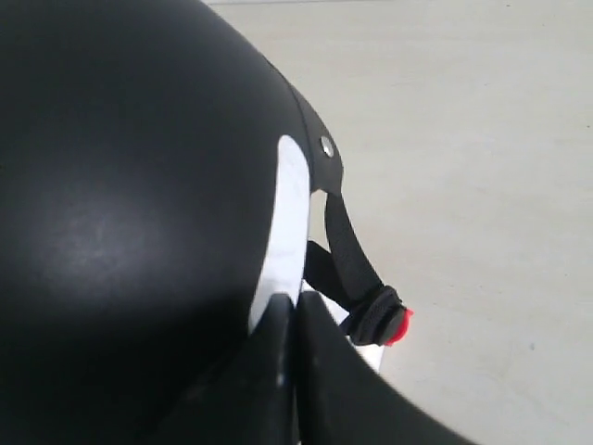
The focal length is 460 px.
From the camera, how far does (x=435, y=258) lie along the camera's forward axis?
16.66 inches

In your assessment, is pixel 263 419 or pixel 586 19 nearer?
pixel 263 419

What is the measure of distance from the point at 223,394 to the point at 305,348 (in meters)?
0.02

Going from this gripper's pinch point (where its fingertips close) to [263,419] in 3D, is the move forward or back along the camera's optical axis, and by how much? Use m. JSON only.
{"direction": "back", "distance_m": 0.056}

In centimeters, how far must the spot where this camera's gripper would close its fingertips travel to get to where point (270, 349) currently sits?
3.4

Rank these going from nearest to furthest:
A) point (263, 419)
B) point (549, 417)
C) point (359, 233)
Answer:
point (263, 419) → point (549, 417) → point (359, 233)

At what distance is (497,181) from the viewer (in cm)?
42.9

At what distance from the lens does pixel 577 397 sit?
1.121 ft

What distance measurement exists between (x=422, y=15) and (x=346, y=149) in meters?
0.19

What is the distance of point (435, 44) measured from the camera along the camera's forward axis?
51.8 centimetres

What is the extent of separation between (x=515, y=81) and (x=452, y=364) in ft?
0.93

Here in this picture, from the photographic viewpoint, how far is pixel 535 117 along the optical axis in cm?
43.8

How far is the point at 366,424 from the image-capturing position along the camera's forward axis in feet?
0.21

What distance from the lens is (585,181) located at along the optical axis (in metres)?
0.40

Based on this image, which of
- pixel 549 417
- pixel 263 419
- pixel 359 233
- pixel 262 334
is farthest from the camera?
pixel 359 233

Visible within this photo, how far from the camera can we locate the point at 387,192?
469 millimetres

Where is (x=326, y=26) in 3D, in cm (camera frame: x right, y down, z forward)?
(4.0, -22.9, 59.7)

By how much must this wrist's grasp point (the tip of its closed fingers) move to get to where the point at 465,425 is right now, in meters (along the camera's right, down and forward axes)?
(0.134, 0.143, 0.243)

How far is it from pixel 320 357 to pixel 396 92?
468mm

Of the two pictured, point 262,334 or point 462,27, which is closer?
point 262,334

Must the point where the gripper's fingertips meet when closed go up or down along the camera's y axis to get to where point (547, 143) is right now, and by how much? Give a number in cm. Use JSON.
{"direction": "up", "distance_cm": 8.7}

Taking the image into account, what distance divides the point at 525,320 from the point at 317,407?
1.192 ft

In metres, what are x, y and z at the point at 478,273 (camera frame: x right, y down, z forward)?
(0.161, 0.062, 0.404)

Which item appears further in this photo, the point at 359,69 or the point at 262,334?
the point at 359,69

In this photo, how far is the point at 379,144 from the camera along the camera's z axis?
49.5cm

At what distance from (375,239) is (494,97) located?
7.34 inches

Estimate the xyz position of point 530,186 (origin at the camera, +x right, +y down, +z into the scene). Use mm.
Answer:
(212, -15, 415)
